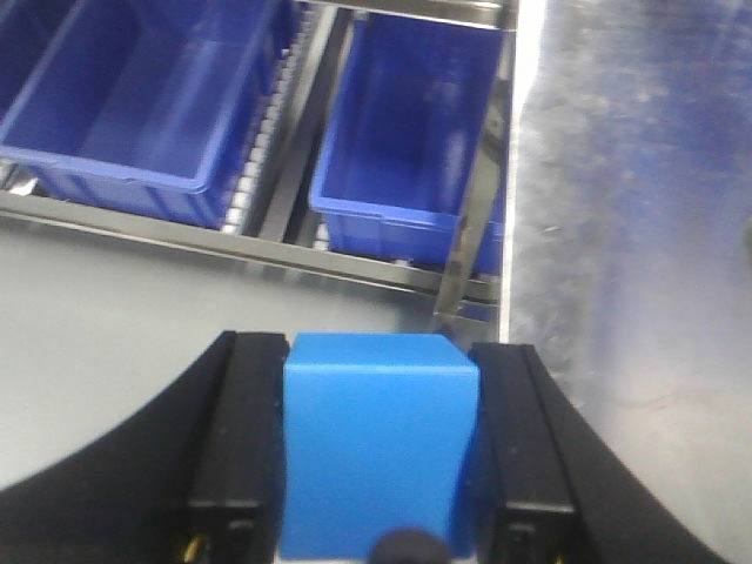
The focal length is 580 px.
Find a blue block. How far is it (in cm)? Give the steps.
Pixel: (382, 405)
Opposite edges: (378, 538), (382, 335)
Size in the image = √((382 - 378)² + (538 - 335)²) = 203 px
True size ≈ 3.7 cm
Distance = focal length · true size / size in the image = 580 · 3.7 / 203 = 10.6 cm
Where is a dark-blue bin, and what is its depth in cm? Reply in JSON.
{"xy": [134, 116], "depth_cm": 103.0}
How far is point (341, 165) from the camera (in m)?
0.925
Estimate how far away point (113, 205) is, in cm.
93.3
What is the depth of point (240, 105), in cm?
87.7
